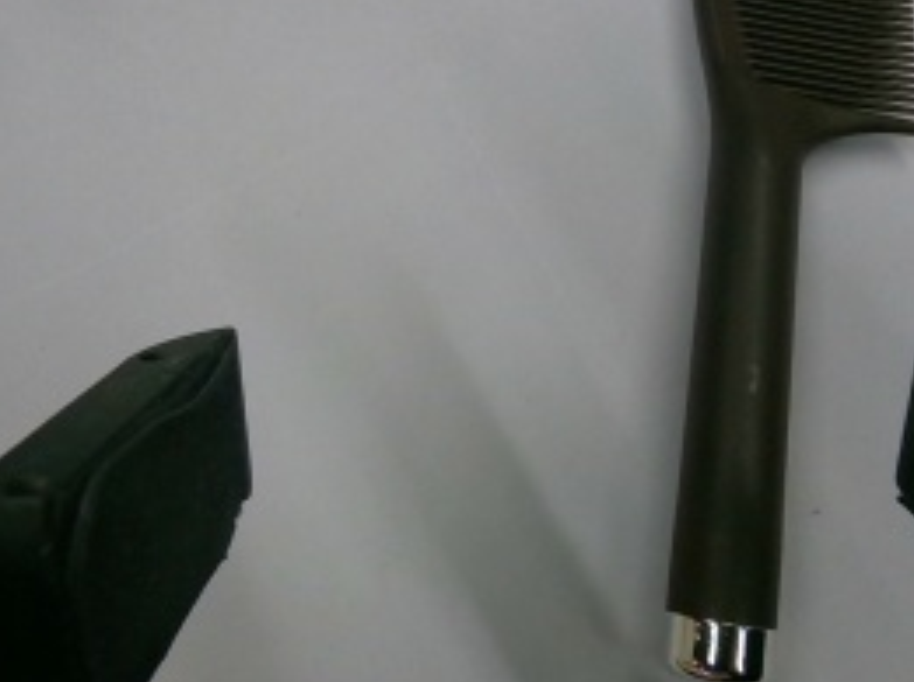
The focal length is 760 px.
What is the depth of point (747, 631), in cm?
12.4
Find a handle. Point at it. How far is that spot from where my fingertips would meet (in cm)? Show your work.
Where the fingertips would meet: pixel (570, 361), depth ≈ 11.2 cm
Handle: pixel (730, 501), depth ≈ 13.0 cm
Forward = object depth − fingertip depth = 13.0 − 11.2 = 1.8 cm
Right of the fingertips ≈ 2.9 cm
Down from the fingertips ≈ 2.5 cm
Distance = √(forward² + right² + down²) = √(1.8² + 2.9² + 2.5²) = 4.2 cm
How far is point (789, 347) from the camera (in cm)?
14.4
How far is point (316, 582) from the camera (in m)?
0.149
